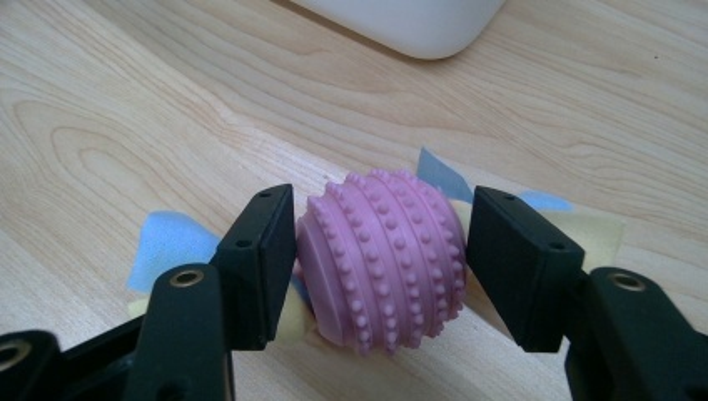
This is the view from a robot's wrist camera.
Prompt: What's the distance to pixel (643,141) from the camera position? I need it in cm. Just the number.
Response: 19.3

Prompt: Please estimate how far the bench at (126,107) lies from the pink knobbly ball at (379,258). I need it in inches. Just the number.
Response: 6.8

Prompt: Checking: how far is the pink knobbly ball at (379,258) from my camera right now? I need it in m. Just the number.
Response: 0.090

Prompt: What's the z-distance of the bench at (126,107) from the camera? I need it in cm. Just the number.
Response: 19.0

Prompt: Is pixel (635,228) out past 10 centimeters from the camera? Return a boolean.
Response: true

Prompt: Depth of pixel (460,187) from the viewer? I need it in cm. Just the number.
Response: 13.5

